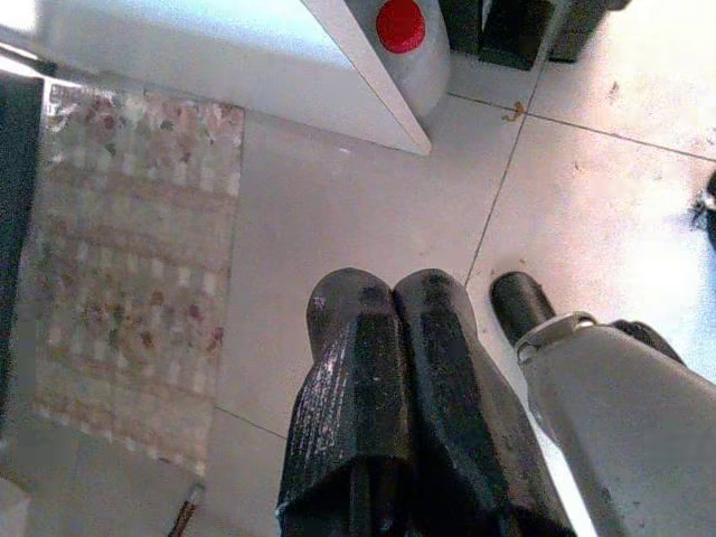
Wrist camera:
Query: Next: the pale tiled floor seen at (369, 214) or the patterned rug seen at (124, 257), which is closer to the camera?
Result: The pale tiled floor is closer.
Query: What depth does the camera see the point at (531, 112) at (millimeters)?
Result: Somewhere near 583 mm.
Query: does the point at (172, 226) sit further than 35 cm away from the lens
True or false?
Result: true
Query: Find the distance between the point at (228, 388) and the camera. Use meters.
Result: Somewhere near 0.756 m.
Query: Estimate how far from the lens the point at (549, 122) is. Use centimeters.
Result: Around 58.0 cm.
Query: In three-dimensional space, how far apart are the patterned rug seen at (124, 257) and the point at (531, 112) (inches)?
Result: 26.6 in
